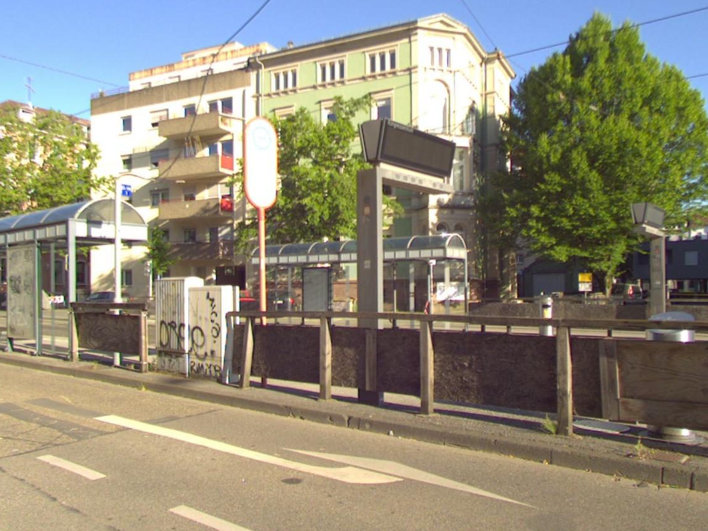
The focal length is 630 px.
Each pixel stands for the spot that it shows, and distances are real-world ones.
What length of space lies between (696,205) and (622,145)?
7320 millimetres

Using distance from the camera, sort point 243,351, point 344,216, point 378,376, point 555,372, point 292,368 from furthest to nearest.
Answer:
point 344,216, point 243,351, point 292,368, point 378,376, point 555,372

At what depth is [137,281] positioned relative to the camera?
4469cm

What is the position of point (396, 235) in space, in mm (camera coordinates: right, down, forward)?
(2421, -1625, 36277)

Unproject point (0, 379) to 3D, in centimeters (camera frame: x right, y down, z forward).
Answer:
(-577, 182, 996)

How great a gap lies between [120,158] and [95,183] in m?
3.11

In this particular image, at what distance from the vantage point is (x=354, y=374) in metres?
7.14

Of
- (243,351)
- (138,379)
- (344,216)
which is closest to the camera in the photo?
(243,351)

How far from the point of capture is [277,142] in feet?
28.3

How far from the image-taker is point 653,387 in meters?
5.17

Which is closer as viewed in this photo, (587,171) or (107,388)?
(107,388)

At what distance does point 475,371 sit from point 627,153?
84.1 feet

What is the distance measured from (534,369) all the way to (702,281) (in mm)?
83555

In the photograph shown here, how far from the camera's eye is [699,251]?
2575 inches

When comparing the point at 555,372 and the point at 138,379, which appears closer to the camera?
the point at 555,372

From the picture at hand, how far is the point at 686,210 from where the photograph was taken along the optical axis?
32645mm

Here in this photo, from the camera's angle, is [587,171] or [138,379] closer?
[138,379]

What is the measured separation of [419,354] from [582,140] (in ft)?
85.2

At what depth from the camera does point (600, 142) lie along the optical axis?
1146 inches

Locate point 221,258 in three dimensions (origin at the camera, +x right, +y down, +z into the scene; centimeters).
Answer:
(-857, -41, 4000)

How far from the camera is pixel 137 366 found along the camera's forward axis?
10693mm

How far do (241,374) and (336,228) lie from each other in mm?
22216

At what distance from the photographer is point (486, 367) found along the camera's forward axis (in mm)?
6084
